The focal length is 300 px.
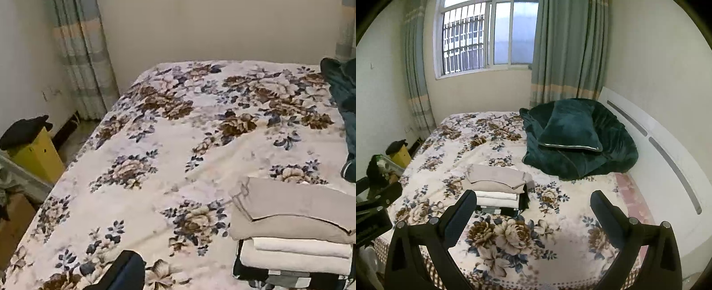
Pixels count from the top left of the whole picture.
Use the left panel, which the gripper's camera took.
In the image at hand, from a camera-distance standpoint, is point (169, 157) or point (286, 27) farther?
point (286, 27)

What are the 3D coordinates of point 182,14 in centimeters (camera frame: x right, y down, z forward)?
(-1.0, -79.7, 172.1)

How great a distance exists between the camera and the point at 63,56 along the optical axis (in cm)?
200.1

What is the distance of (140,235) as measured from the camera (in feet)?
2.660

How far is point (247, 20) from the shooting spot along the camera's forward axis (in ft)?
5.268

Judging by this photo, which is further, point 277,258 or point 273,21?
point 273,21

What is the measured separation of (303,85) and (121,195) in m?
0.918

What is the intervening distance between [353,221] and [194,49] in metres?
1.537

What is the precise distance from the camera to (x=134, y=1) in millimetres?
1764

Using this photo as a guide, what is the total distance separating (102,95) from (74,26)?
557mm

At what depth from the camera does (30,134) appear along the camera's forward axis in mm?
1575

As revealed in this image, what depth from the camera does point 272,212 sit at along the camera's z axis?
60.7 cm

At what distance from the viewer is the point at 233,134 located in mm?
1077

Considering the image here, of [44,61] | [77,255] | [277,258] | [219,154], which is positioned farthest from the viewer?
[44,61]

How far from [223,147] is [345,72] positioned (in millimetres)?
644

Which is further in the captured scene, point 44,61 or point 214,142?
point 44,61

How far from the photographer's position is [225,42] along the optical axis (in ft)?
5.707

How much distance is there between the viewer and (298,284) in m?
0.591

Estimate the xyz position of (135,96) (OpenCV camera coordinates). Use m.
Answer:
(-0.220, -0.243, 1.498)

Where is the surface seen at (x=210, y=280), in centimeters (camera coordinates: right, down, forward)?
(6.7, 32.1, 66.3)

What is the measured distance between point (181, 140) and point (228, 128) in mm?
181

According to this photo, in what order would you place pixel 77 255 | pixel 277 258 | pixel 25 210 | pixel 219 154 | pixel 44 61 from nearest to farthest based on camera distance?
pixel 277 258, pixel 77 255, pixel 219 154, pixel 25 210, pixel 44 61

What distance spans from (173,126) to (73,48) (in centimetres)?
118.8
